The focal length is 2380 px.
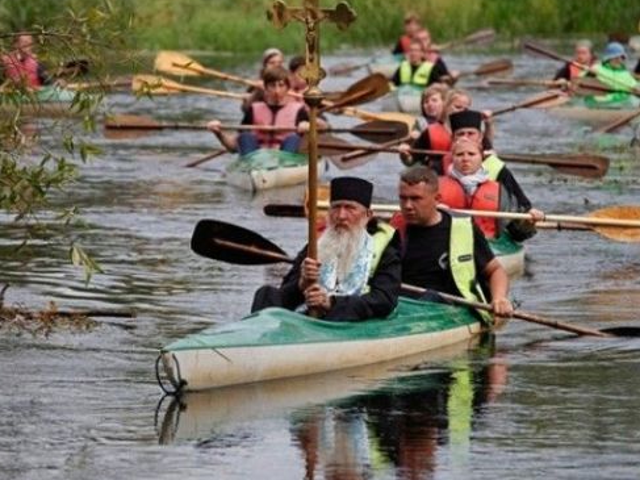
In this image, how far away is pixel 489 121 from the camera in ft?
65.2

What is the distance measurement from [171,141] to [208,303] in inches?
608

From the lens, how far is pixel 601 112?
113 ft

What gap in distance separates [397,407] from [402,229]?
7.47ft

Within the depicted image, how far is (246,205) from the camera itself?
2339cm

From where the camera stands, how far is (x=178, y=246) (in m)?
20.1

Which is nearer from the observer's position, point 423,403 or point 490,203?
point 423,403

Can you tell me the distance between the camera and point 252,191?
24580 mm

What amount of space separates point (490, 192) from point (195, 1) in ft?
113

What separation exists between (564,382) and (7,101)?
3.55 m

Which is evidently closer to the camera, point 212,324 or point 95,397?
point 95,397

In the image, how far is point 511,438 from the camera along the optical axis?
38.2ft

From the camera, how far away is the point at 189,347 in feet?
40.9

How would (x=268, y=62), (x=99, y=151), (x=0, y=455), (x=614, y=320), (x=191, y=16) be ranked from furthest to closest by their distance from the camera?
(x=191, y=16)
(x=268, y=62)
(x=614, y=320)
(x=99, y=151)
(x=0, y=455)

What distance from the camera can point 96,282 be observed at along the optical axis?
17646 millimetres

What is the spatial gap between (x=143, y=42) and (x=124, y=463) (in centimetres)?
3431

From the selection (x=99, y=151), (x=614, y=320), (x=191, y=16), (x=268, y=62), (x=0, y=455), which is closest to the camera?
(x=0, y=455)

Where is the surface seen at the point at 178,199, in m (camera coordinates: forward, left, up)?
(24.08, 1.43, 0.41)

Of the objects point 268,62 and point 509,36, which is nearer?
point 268,62

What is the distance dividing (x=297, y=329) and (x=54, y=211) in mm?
9967

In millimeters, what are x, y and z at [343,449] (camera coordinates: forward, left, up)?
(11322, -113, -994)

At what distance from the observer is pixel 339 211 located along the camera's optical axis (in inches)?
530

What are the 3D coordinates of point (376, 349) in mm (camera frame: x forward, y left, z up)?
(13747, -326, -630)
